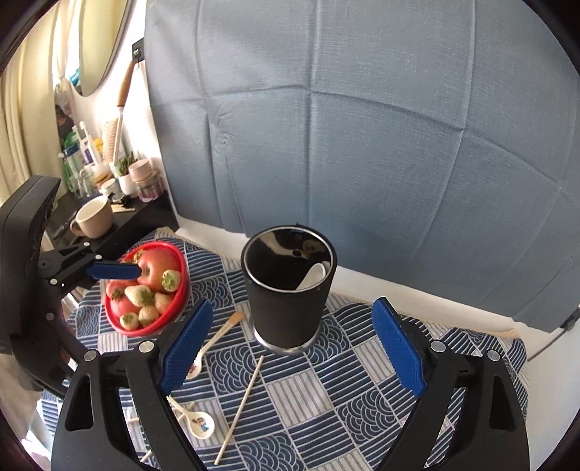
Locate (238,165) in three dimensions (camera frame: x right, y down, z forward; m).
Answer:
(-0.091, -0.136, 0.380)

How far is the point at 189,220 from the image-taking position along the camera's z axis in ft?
1.845

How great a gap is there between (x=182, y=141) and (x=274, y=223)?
0.268 m

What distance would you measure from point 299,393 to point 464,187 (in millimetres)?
372

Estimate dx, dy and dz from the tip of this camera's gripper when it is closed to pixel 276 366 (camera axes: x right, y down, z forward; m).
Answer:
(-0.020, 0.152, 0.168)

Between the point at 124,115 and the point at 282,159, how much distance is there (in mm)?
501

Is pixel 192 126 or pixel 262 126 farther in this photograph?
pixel 192 126

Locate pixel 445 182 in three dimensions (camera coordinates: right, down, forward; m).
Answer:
(0.214, -0.080, 0.244)

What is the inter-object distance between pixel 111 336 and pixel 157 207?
1.154ft

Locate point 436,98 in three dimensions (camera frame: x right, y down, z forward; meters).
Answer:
(0.179, -0.174, 0.185)

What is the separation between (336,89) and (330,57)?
0.153 ft

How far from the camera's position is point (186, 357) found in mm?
79

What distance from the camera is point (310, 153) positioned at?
309 millimetres

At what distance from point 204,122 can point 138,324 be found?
362mm

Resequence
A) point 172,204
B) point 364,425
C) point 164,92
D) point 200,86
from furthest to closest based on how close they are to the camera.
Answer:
1. point 172,204
2. point 164,92
3. point 200,86
4. point 364,425

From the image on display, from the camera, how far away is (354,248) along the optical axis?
391 mm

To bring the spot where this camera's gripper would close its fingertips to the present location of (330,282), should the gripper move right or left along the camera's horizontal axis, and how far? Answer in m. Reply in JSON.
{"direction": "right", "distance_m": 0.044}

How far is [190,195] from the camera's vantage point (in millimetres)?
497

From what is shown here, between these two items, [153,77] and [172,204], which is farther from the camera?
[172,204]

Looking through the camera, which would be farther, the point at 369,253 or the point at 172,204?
the point at 172,204

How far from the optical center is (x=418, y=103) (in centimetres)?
20.0

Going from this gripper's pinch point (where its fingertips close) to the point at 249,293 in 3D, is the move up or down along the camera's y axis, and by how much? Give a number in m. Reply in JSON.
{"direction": "down", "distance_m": 0.023}

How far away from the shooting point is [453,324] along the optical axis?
0.333 meters

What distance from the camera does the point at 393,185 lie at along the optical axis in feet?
0.935

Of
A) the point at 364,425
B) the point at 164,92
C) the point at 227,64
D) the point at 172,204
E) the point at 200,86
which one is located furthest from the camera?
the point at 172,204

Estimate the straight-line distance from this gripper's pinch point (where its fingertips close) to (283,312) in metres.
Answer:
0.114

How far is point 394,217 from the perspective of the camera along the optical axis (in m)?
0.315
